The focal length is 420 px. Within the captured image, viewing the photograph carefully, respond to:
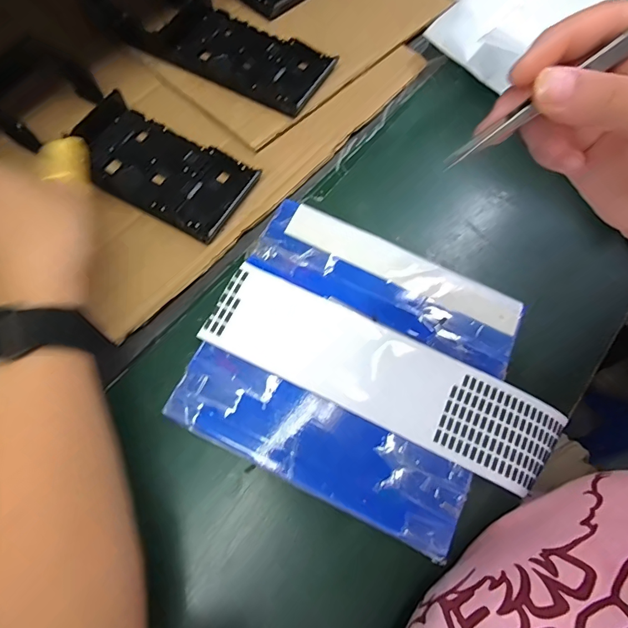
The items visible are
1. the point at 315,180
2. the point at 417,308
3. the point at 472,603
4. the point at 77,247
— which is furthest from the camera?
the point at 315,180

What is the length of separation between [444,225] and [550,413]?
0.536ft

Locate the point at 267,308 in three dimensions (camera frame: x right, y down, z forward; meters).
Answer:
(-0.034, -0.004, 0.303)

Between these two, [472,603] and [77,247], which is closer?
[472,603]

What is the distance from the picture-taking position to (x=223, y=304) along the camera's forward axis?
300 mm

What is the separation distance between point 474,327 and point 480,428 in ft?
0.24

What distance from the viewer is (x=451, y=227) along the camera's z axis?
34.9 cm

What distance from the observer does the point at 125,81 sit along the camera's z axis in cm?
37.5

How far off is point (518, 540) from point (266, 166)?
0.30 meters

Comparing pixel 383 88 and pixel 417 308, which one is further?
pixel 383 88

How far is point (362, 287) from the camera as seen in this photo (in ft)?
1.04

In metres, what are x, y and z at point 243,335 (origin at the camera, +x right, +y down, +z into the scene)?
(-0.049, 0.015, 0.295)

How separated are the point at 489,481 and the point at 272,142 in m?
0.30

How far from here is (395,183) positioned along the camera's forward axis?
35.4 centimetres

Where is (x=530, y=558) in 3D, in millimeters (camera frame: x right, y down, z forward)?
(110, 125, 214)

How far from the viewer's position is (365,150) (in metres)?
0.36

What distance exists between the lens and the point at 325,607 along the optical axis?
0.28 m

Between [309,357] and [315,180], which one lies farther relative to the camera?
[315,180]

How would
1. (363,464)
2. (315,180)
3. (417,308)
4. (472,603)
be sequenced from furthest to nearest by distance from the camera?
(315,180), (417,308), (363,464), (472,603)

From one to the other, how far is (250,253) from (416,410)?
6.52 inches

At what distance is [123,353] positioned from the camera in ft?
0.95

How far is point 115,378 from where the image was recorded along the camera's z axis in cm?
28.5

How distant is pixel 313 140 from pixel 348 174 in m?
0.04
